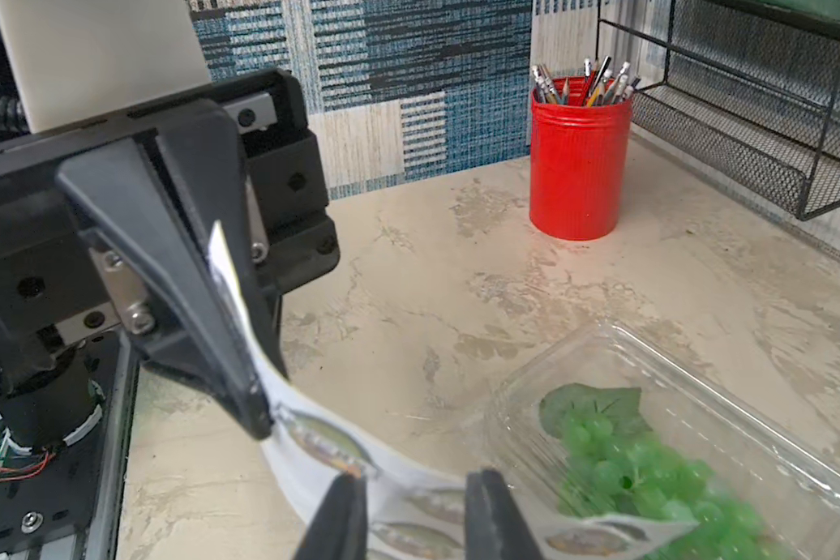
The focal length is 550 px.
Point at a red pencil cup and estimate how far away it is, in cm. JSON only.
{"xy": [580, 134], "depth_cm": 58.9}
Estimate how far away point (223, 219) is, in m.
0.144
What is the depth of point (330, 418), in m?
0.109
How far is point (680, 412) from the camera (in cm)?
44.1
